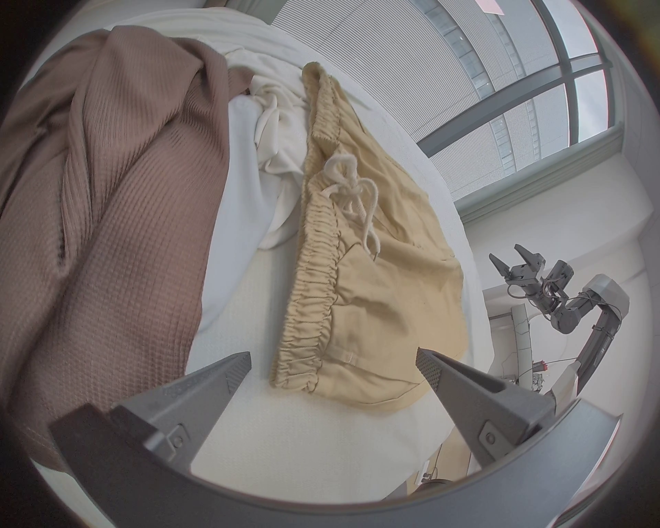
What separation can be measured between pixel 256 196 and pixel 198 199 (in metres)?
0.04

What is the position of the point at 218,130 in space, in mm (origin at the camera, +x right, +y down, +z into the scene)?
(-70, -85, 84)

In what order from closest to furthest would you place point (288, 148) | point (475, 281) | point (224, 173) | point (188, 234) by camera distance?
point (188, 234)
point (224, 173)
point (288, 148)
point (475, 281)

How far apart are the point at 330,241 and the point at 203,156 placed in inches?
3.96

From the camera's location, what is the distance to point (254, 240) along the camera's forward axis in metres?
0.12

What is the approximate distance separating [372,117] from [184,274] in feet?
2.15

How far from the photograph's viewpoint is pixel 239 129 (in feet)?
0.34

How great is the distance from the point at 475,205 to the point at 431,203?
1.44 meters

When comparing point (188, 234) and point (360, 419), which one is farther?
point (360, 419)

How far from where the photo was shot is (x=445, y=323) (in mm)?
305

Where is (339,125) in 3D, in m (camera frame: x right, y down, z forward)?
(0.010, -0.140, 0.151)

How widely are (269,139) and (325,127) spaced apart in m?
0.06

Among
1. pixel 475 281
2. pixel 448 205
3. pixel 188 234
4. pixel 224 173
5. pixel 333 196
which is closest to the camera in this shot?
pixel 188 234

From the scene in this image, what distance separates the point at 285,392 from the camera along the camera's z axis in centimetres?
9.9

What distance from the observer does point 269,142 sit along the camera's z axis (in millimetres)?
112

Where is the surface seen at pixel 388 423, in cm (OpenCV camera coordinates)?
(6.2, 16.7, 14.1)

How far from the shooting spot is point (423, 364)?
0.08m

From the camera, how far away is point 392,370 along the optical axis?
0.14 m

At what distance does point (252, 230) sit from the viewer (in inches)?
4.45

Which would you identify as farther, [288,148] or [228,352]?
[288,148]

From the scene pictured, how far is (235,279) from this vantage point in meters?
0.10

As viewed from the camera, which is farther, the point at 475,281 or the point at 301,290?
the point at 475,281

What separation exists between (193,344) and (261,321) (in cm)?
4.4
